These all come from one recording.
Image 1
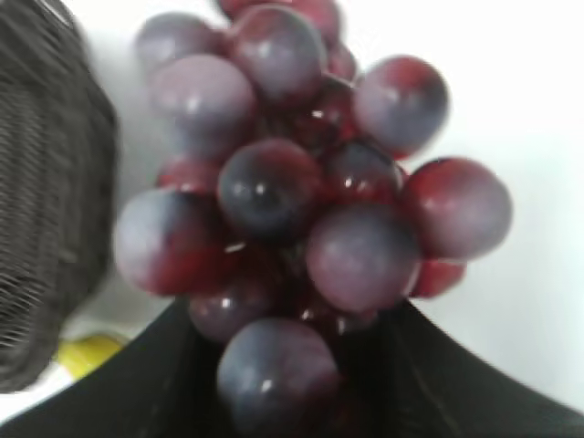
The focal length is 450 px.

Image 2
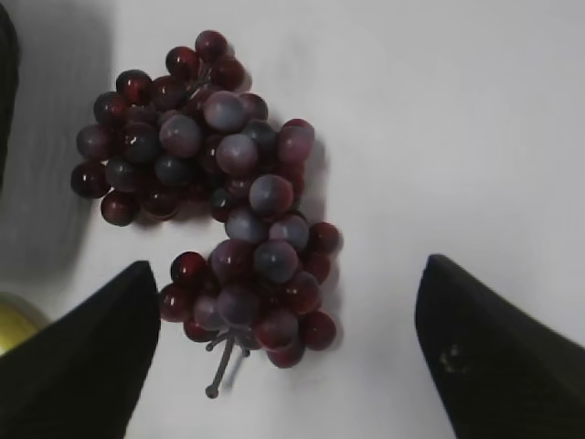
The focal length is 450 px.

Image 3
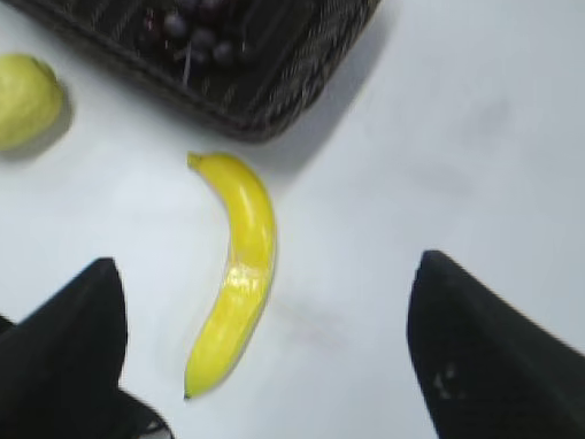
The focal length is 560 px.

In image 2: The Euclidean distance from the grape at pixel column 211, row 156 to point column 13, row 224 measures thirteen centimetres.
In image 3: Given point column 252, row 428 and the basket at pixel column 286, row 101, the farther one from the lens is point column 252, row 428.
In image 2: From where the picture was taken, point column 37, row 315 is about twenty-four centimetres away.
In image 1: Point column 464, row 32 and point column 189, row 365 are twenty-eight centimetres apart.
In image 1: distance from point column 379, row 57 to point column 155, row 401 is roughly twenty-eight centimetres
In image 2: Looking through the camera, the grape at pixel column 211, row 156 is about twenty-one centimetres away.
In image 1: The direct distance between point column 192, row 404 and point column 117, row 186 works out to twenty-eight centimetres.
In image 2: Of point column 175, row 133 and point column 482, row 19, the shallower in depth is point column 175, row 133.
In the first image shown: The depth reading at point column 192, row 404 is eight centimetres.
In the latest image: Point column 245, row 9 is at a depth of forty-five centimetres.
